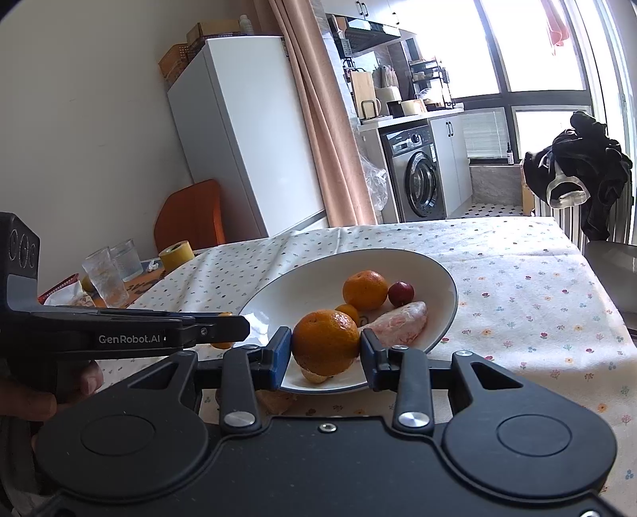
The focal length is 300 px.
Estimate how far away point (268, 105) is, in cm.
107.0
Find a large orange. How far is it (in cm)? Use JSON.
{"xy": [326, 345], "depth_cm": 12.1}
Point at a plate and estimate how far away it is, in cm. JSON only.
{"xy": [313, 286], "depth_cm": 34.1}
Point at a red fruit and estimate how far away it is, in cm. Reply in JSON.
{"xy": [401, 293], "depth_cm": 27.6}
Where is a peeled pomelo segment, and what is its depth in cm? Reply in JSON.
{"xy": [399, 325], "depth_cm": 22.8}
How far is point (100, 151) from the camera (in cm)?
103.8
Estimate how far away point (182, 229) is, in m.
1.258
